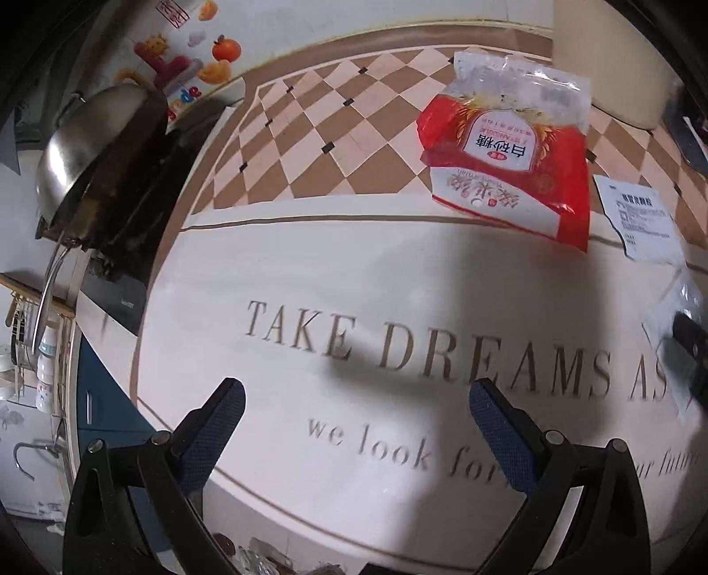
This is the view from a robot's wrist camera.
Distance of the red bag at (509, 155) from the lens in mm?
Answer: 159 millimeters
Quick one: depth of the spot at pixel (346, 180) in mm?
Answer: 206 millimeters
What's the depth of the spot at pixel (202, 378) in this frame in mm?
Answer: 202 millimeters
